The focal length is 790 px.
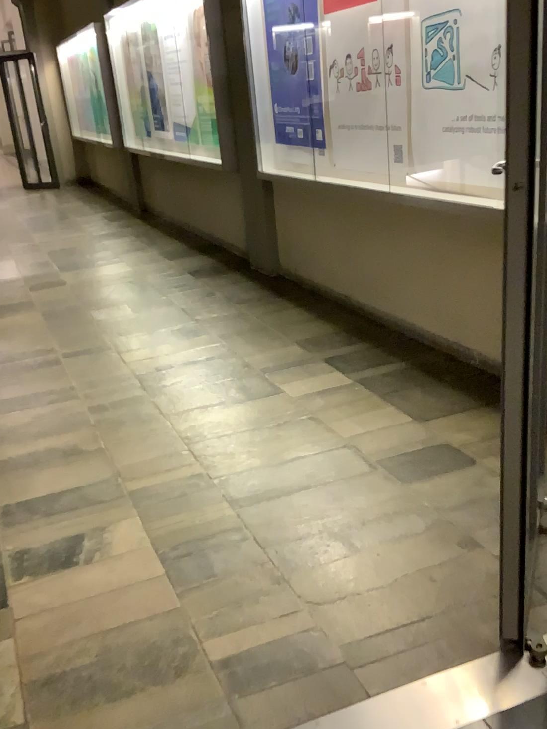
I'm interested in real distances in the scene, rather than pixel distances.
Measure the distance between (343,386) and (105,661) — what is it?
6.52ft

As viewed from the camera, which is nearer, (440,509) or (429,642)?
(429,642)

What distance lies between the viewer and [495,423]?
3078 millimetres

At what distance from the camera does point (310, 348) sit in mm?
4296

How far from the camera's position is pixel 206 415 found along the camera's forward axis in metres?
3.51

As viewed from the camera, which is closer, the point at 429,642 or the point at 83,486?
the point at 429,642

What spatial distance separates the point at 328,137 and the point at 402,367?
1.54 metres

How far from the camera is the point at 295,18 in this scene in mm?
4638

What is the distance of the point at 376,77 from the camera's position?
13.2ft

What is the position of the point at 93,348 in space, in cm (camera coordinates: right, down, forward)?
(-105, -9, 462)

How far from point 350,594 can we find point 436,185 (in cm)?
212

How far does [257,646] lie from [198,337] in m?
2.81

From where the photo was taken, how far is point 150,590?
7.53ft

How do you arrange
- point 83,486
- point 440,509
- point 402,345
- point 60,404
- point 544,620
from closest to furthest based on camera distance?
point 544,620
point 440,509
point 83,486
point 60,404
point 402,345

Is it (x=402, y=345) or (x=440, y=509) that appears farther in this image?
(x=402, y=345)

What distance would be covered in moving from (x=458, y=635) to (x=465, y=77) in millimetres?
2312

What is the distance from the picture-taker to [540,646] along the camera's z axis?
1862mm

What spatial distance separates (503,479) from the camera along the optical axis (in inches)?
82.7

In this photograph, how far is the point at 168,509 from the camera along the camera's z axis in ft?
9.03

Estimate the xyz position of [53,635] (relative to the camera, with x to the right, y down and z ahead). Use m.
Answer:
(-0.61, 0.75, 2.13)

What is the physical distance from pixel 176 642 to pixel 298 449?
117 centimetres

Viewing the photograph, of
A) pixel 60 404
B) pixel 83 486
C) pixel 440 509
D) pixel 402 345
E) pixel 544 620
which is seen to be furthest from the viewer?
pixel 402 345

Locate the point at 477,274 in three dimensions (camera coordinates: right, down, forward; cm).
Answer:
(91, -40, 360)
